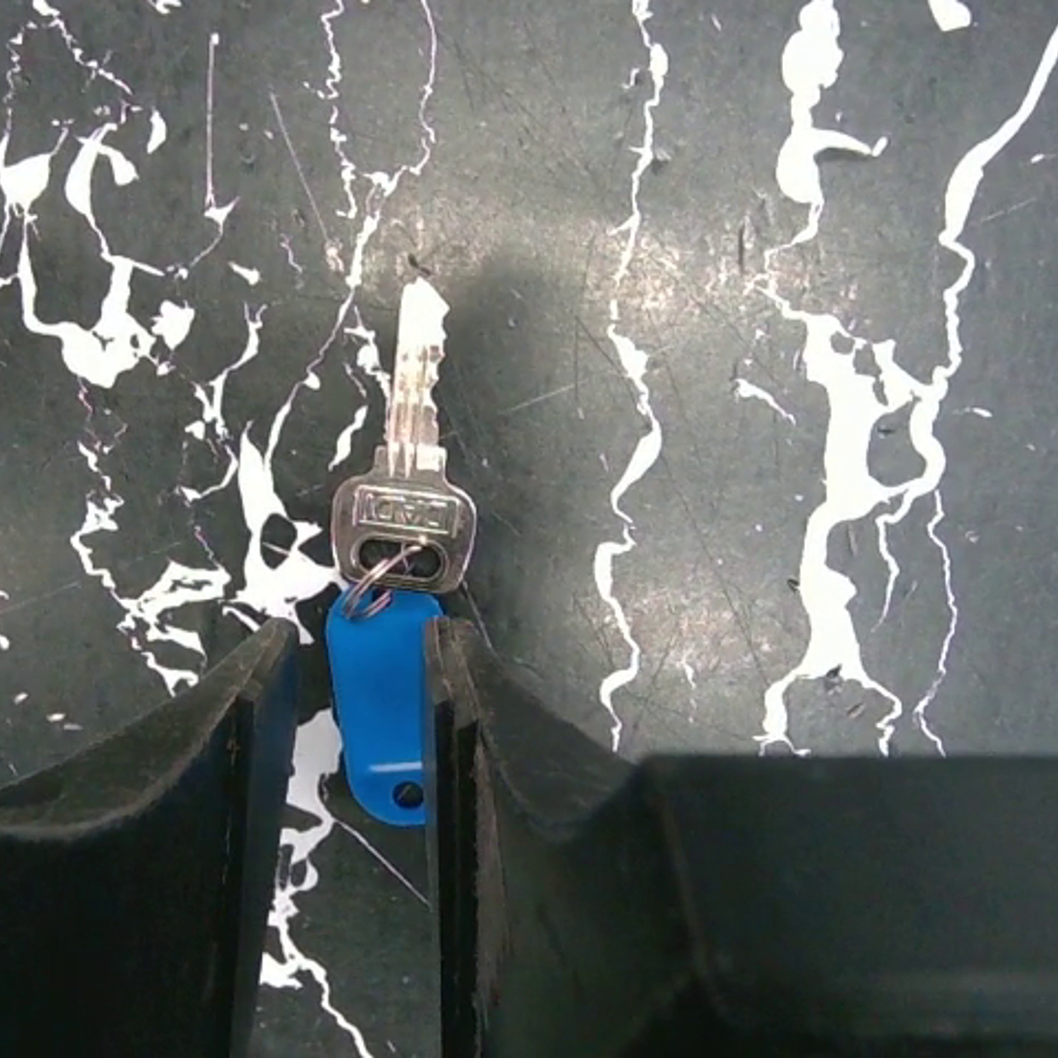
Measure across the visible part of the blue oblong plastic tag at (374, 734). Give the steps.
Actual size ~ 3.8 cm
Opposite edges: (369, 812), (383, 610)
Apparent size = sqrt((383 - 369)**2 + (812 - 610)**2) = 202 px
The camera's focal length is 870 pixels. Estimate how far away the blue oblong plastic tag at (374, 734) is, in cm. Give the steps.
Distance from the camera = focal length * actual size / apparent size = 870 * 3.8 / 202 = 16.4 cm
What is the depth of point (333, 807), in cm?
16.7
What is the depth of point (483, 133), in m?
0.138
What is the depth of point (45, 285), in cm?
14.9
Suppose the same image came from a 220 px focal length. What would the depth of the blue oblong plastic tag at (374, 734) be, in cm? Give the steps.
Distance from the camera = focal length * actual size / apparent size = 220 * 3.8 / 202 = 4.1 cm
